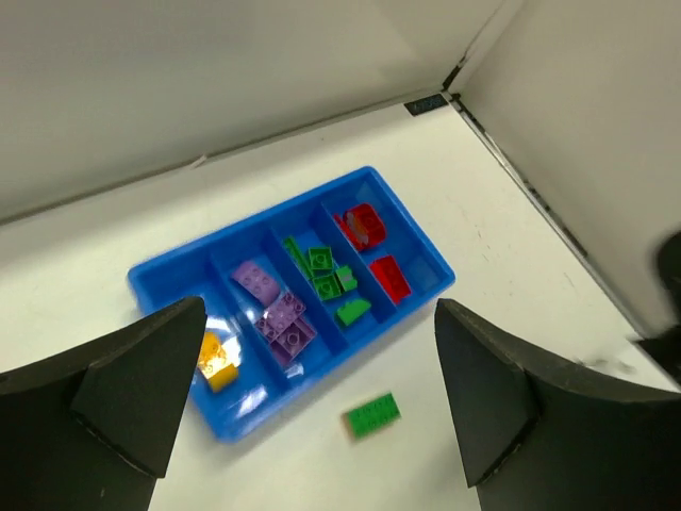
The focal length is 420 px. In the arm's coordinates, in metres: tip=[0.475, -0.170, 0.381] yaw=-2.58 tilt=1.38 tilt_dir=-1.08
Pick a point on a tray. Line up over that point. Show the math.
Tray: pixel (199, 266)
Going straight down, the gripper lands at: (219, 421)
Gap right in the image ≈ -0.047 m
Gap up in the image ≈ 0.166 m
Image right, in the arm's axes = (cos(yaw), sin(yaw)) = (cos(-2.58), sin(-2.58)) = (-0.846, -0.533)
Image up, in the arm's axes = (-sin(yaw), cos(yaw)) = (0.533, -0.846)
Move = gap right × image right + gap up × image up = -0.047 × (-0.846, -0.533) + 0.166 × (0.533, -0.846) = (0.128, -0.115) m
Goal = tip + move = (0.475, -0.170) + (0.128, -0.115) = (0.603, -0.285) m
Distance to move = √(0.128² + (-0.115)²) = 0.172 m
Lined up before moving (within 0.02 m)? 0.172 ≥ 0.02, so no
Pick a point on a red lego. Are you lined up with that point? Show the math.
Red lego: pixel (386, 270)
Going straight down, the gripper lands at: (219, 421)
Gap right in the image ≈ 0.198 m
Gap up in the image ≈ 0.203 m
Image right, in the arm's axes = (cos(yaw), sin(yaw)) = (cos(-2.58), sin(-2.58)) = (-0.846, -0.533)
Image up, in the arm's axes = (-sin(yaw), cos(yaw)) = (0.533, -0.846)
Move = gap right × image right + gap up × image up = 0.198 × (-0.846, -0.533) + 0.203 × (0.533, -0.846) = (-0.059, -0.277) m
Goal = tip + move = (0.475, -0.170) + (-0.059, -0.277) = (0.416, -0.447) m
Distance to move = √((-0.059)² + (-0.277)²) = 0.283 m
Lined up (within 0.02 m)? 0.283 ≥ 0.02, so no
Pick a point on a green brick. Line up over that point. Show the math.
Green brick: pixel (379, 412)
Going straight down, the gripper lands at: (219, 421)
Gap right in the image ≈ 0.181 m
Gap up in the image ≈ 0.016 m
Image right, in the arm's axes = (cos(yaw), sin(yaw)) = (cos(-2.58), sin(-2.58)) = (-0.846, -0.533)
Image up, in the arm's axes = (-sin(yaw), cos(yaw)) = (0.533, -0.846)
Move = gap right × image right + gap up × image up = 0.181 × (-0.846, -0.533) + 0.016 × (0.533, -0.846) = (-0.145, -0.110) m
Goal = tip + move = (0.475, -0.170) + (-0.145, -0.110) = (0.330, -0.280) m
Distance to move = √((-0.145)² + (-0.110)²) = 0.182 m
Lined up before moving (within 0.02 m)? 0.182 ≥ 0.02, so no
